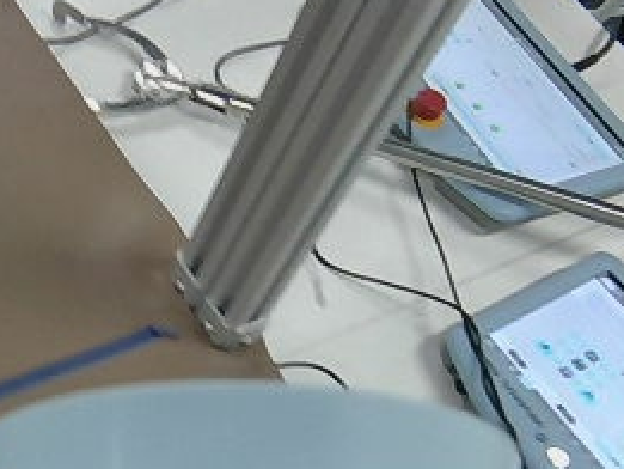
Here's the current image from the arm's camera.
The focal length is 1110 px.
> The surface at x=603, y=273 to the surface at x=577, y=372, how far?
11.1 cm.
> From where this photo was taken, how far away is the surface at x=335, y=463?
15.4 cm.
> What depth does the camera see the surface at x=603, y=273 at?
96.9 cm.
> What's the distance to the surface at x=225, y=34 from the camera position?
99.4 cm.
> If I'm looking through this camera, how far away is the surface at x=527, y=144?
102.3 cm.
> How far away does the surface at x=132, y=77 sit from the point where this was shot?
91.1 cm.
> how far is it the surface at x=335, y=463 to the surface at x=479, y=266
79.6 cm.
